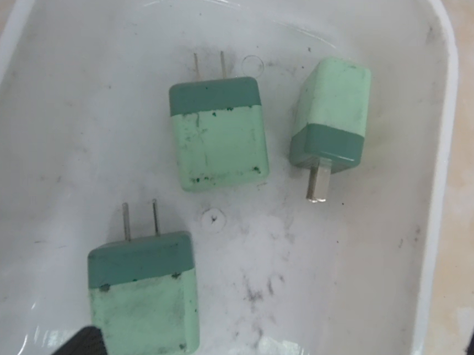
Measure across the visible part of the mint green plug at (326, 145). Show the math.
Physical span ≈ 6.2 cm
Edges: (316, 201), (342, 60)
Span in the image = √((342 − 316)² + (201 − 60)²) = 143 px
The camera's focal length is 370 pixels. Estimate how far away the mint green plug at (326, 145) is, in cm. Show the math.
Depth = focal length × physical span ÷ span in the image = 370 × 6.2 ÷ 143 = 16.0 cm
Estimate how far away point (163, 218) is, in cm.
17.9
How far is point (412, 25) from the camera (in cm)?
16.6
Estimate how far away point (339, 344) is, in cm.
17.4
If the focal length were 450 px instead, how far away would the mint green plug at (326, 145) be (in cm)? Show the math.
Depth = focal length × physical span ÷ span in the image = 450 × 6.2 ÷ 143 = 19.5 cm
